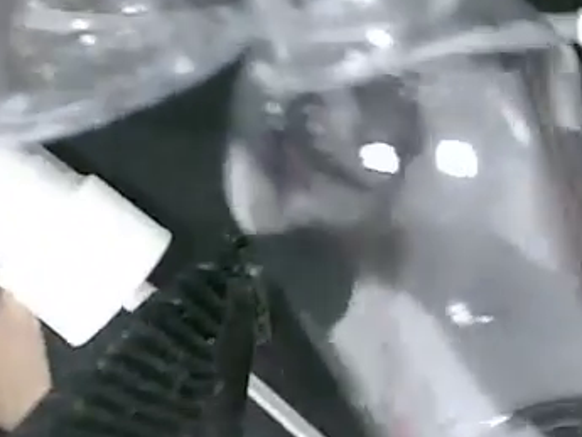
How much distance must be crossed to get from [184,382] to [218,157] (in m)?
0.04

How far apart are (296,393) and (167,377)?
0.06 meters

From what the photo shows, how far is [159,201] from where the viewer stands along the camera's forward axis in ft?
0.44

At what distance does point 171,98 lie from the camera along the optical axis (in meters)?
0.12

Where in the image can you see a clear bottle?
[442,203]

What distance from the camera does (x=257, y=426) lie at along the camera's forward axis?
0.527 ft

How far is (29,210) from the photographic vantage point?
0.12m

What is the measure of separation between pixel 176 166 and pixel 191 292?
2.7 centimetres

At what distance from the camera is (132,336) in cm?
10.6

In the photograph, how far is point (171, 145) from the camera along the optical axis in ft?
0.42

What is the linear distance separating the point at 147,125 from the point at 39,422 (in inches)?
1.98

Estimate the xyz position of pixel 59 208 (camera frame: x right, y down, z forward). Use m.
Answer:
(-0.036, -0.002, 0.124)

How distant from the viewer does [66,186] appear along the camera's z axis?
12.6 cm

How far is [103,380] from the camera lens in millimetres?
100

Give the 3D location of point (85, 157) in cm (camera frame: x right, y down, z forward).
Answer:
(-3.4, -1.0, 13.0)
